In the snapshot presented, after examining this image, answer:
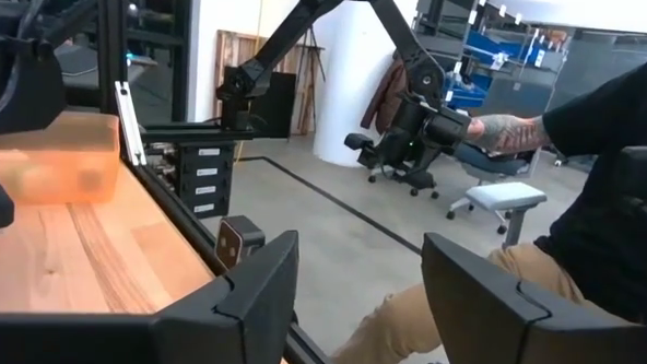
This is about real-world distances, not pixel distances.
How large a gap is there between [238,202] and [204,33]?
1757mm

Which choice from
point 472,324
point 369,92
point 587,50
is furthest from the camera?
point 587,50

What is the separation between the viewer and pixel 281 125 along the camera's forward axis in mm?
3977

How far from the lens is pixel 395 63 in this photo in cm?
294.1

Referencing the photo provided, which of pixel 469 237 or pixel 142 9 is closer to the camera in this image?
pixel 469 237

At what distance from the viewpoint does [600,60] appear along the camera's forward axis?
3.805 metres

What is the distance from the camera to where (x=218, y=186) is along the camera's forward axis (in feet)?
2.578

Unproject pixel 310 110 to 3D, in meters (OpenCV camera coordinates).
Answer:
(-0.146, -0.818, 4.095)

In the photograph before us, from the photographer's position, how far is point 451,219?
2825mm

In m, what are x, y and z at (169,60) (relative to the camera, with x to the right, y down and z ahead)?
(-1.462, -1.154, 3.366)

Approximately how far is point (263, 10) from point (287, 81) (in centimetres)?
78.3

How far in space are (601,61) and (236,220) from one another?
4.833 meters

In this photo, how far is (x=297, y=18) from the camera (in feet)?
2.393

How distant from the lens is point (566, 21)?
156.75 inches

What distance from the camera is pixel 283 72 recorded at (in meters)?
3.743

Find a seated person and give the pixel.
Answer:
(585, 213)

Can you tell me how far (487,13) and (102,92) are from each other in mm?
4059

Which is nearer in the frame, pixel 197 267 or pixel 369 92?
pixel 197 267
